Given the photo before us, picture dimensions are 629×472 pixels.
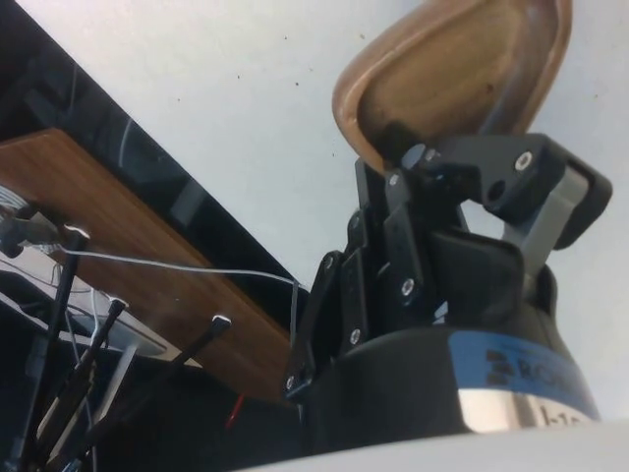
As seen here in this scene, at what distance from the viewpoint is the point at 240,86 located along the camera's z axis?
420 mm

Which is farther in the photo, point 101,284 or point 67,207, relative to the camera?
point 101,284

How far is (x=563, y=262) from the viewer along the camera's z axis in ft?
1.484

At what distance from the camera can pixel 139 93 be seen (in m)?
0.471

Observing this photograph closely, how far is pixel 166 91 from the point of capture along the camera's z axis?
0.456 meters

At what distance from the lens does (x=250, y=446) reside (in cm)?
131.3

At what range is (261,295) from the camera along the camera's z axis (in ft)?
2.825

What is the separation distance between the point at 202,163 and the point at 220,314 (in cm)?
47.4

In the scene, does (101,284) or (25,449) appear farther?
(101,284)

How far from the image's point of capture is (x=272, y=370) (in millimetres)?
1104

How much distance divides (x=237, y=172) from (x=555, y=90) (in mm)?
275

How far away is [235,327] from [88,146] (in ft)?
1.369

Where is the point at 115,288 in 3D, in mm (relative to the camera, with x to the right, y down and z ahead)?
(-350, 74, 1048)

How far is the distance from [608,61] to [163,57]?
285 mm

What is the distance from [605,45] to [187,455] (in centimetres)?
127.5

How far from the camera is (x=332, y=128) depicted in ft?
1.380

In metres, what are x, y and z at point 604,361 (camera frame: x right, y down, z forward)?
(0.265, 0.106, 0.554)

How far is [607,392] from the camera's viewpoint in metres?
0.603

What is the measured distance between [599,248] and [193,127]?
31.8 centimetres

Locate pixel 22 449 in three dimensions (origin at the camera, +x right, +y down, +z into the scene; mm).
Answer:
(-406, 281, 831)

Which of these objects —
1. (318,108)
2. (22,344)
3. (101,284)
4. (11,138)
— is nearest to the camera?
(318,108)

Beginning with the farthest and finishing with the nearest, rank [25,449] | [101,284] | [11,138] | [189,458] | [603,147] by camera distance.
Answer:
[189,458], [101,284], [25,449], [11,138], [603,147]

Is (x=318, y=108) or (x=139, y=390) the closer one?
(x=318, y=108)
